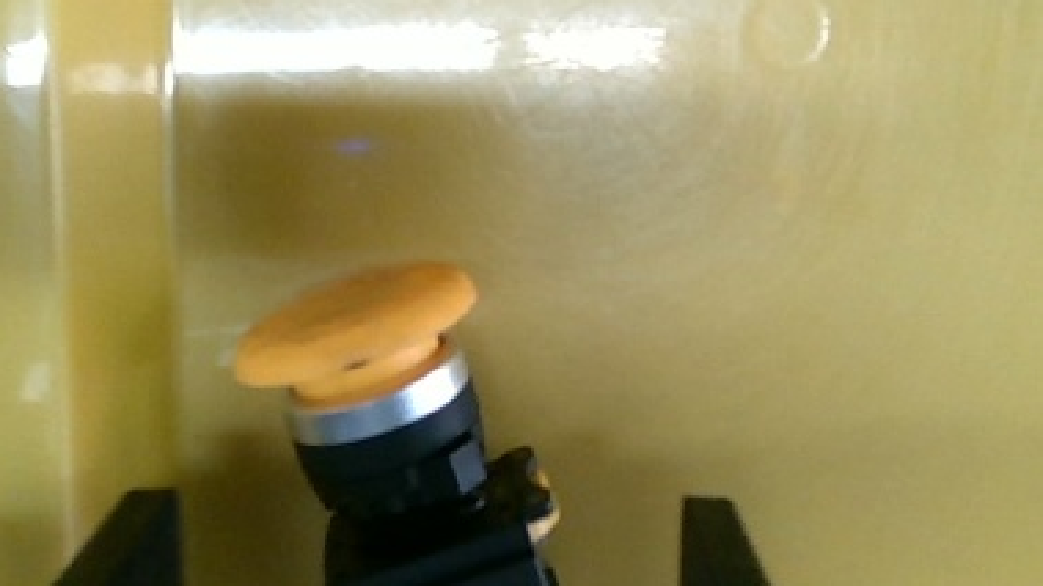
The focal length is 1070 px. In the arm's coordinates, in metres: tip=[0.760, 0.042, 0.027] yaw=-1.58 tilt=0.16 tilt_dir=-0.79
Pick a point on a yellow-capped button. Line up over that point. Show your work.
Yellow-capped button: at (405, 548)
Spot straight below the gripper: (437, 540)
Offset right in the image ≈ -0.005 m
Offset up in the image ≈ 0.000 m
Image right, in the arm's axes = (cos(yaw), sin(yaw)) = (cos(-1.58), sin(-1.58)) = (-0.009, -1.000)
Image up, in the arm's axes = (-sin(yaw), cos(yaw)) = (1.000, -0.009)
Move = offset right × image right + offset up × image up = -0.005 × (-0.009, -1.000) + 0.000 × (1.000, -0.009) = (0.000, 0.005) m
Target = tip + move = (0.760, 0.042) + (0.000, 0.005) = (0.760, 0.047) m
Distance to move = √(0.000² + 0.005²) = 0.005 m
Lined up before the move (within 0.02 m)? 0.005 < 0.02, so yes
